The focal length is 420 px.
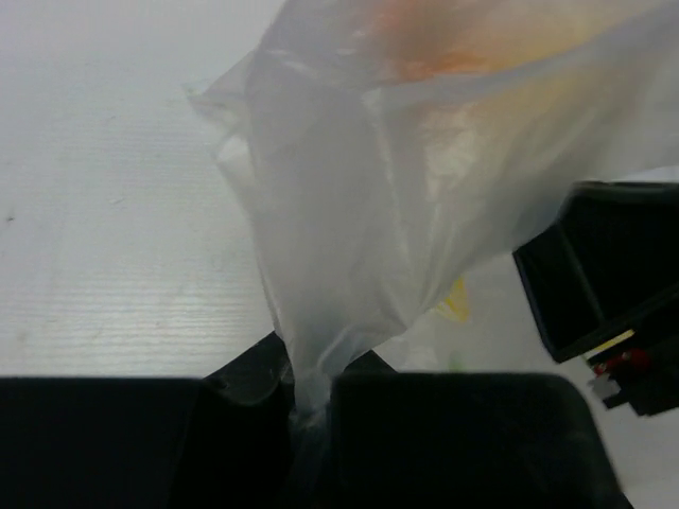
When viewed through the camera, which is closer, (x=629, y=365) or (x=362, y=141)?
(x=629, y=365)

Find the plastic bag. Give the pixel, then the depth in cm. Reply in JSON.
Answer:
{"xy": [340, 212], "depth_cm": 27.0}

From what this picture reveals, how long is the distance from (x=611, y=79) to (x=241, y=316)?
0.955 ft

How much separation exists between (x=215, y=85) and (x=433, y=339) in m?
0.23

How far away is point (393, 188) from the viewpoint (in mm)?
273

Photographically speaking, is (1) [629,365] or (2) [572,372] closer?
(1) [629,365]

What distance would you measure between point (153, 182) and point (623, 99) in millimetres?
314

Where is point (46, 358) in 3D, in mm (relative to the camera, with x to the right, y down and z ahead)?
(-161, 55, 229)

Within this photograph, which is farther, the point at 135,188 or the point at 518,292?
the point at 518,292

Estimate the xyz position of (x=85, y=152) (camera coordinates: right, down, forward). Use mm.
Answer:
(-158, -69, 259)

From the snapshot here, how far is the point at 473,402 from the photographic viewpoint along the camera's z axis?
33 millimetres

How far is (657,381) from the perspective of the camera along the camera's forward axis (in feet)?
0.41

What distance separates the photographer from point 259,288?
264 mm

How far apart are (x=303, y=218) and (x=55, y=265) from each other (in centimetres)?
15.0

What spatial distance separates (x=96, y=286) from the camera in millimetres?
243

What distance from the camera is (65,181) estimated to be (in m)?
0.25

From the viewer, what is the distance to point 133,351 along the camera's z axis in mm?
240

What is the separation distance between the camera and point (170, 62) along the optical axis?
285 mm
